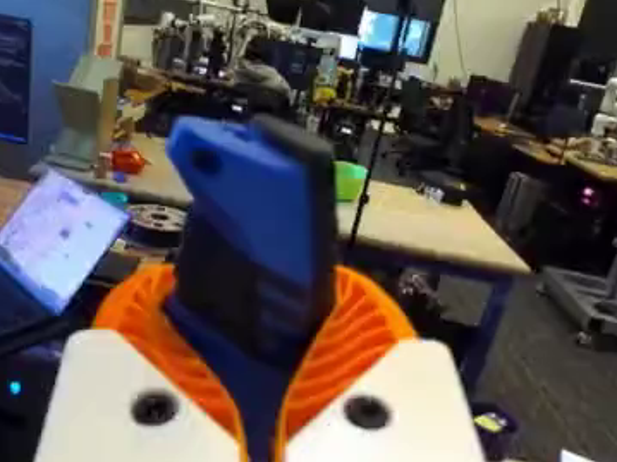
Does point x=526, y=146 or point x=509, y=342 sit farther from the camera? point x=526, y=146
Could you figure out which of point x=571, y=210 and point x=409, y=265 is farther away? point x=571, y=210
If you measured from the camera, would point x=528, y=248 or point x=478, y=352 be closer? point x=478, y=352
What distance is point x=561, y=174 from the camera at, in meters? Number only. 5.55
